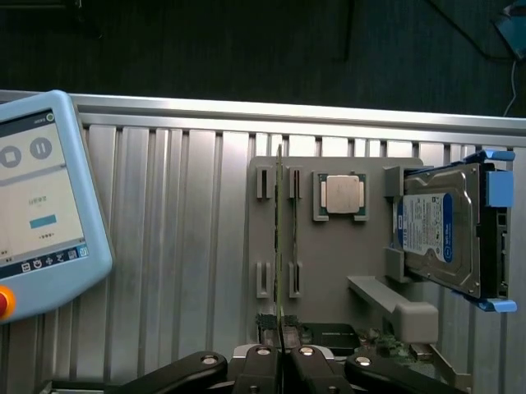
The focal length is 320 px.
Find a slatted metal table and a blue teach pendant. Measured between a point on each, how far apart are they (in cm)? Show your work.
Slatted metal table: pixel (181, 246), depth: about 38.4 cm
Blue teach pendant: pixel (41, 205), depth: about 34.5 cm
Difference across the image: about 15.0 cm
Depth difference = 38.4 - 34.5 = 3.9 cm
Total distance = sqrt(difference across the image^2 + depth difference^2) = sqrt(15.0^2 + 3.9^2) = 15.5 cm
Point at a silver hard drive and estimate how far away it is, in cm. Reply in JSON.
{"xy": [440, 234], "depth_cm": 28.0}
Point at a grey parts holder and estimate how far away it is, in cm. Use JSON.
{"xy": [345, 271], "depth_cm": 37.9}
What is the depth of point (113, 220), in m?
0.38
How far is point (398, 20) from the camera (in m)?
1.27
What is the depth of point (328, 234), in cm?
37.9
